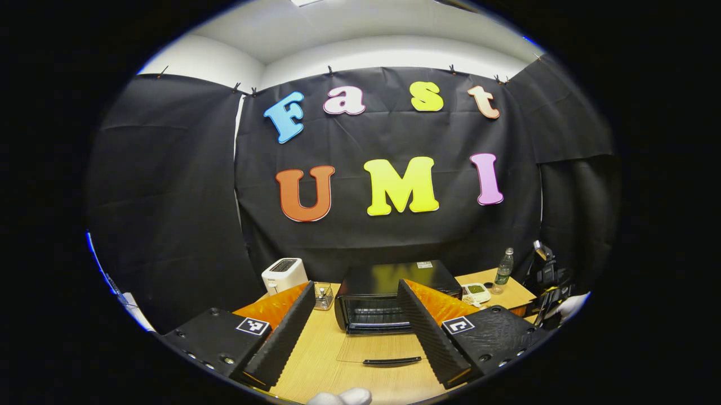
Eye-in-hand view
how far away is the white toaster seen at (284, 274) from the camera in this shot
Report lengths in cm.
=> 55.7 centimetres.
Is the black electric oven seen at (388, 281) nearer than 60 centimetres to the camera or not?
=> Yes.
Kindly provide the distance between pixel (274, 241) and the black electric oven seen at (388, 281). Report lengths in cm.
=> 65.3 centimetres.
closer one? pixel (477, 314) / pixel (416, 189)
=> Pixel (477, 314).
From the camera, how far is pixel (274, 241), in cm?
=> 84.3 centimetres.
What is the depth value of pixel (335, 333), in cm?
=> 41.2 centimetres.
